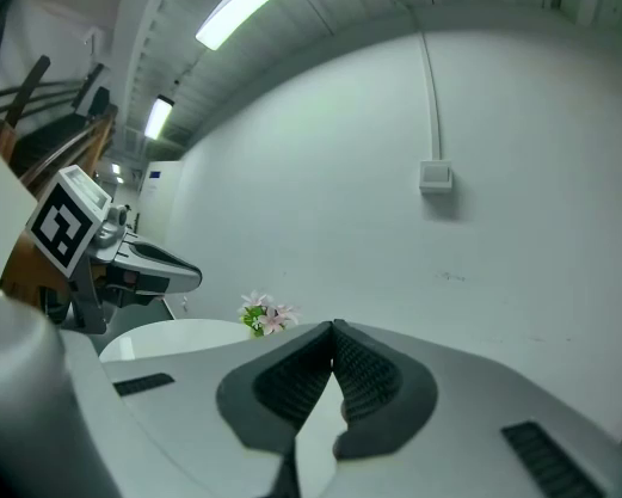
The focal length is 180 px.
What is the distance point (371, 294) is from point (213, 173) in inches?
61.02

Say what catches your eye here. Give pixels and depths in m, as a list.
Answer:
- flowers (266, 317): 0.452 m

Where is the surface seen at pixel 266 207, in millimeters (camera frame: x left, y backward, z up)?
(215, -853, 198)

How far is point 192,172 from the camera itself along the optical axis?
6.024 ft

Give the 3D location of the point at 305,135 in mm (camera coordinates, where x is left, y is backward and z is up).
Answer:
(39, -752, 525)

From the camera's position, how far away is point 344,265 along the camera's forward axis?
1.880ft

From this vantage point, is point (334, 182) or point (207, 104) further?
point (207, 104)

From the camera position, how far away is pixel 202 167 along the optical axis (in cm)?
162.5

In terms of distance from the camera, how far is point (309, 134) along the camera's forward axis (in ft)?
2.41

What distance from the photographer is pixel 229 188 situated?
1139 mm

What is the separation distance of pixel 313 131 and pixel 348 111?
181mm

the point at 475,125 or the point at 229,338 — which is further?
the point at 229,338

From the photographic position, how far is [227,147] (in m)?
1.30

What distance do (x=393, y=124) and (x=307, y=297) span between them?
68.6 cm

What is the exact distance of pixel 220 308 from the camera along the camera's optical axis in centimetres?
106.0

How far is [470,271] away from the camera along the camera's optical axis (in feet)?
1.14

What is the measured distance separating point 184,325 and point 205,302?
28.29 inches

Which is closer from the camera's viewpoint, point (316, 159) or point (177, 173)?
point (316, 159)
